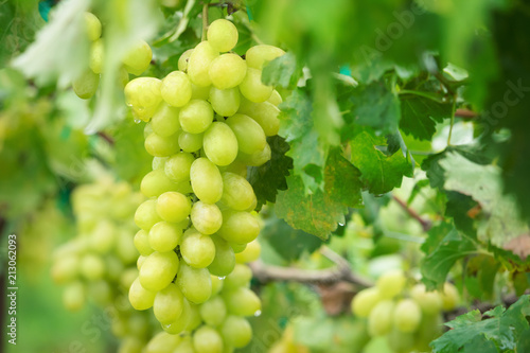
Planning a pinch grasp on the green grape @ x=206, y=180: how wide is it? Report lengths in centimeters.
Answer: Looks like 1.6 cm.
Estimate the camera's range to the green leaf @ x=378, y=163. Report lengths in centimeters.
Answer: Approximately 48.4 cm.
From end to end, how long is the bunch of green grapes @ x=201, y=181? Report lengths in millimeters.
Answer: close to 174 mm
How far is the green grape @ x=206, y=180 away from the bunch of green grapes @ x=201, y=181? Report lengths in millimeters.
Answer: Straight line: 2 mm.
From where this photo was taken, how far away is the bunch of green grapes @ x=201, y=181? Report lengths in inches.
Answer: 16.7 in or so.
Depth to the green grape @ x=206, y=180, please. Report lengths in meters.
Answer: The green grape @ x=206, y=180 sits about 0.424 m away.
